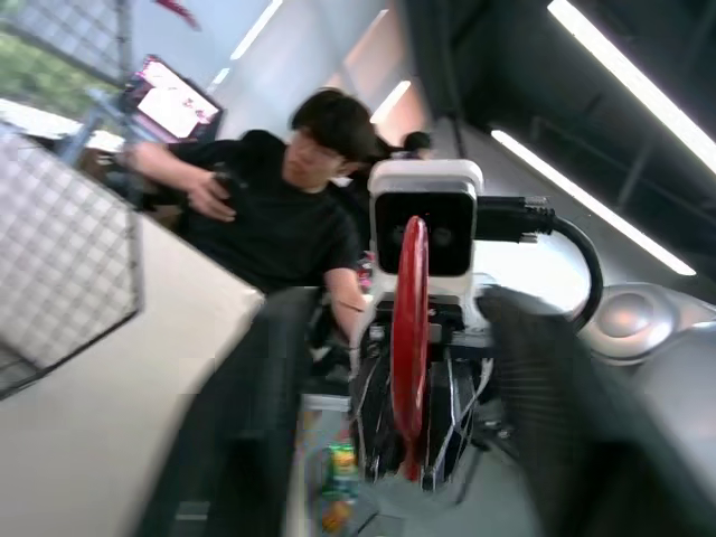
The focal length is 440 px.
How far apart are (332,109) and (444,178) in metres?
0.963

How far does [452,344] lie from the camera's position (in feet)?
0.562

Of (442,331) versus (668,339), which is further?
(668,339)

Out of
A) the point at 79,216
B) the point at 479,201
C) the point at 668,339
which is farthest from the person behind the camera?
the point at 79,216

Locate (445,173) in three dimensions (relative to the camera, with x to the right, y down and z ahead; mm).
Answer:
(34, -37, 174)

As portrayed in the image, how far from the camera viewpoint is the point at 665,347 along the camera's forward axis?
0.895ft

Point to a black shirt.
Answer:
(275, 213)

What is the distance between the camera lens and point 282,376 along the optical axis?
7.2cm

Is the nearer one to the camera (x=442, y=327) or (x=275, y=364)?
(x=275, y=364)

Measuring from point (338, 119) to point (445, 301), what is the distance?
938 millimetres

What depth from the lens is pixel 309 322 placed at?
3.55 inches

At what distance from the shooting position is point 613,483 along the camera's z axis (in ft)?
0.217

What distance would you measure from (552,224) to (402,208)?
0.223 ft

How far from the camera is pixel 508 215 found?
0.174m

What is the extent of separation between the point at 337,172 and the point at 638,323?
965 mm

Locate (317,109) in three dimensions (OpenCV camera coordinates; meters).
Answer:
(-0.103, -0.386, 1.074)

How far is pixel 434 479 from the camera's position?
0.105 metres

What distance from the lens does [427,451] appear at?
0.106 metres
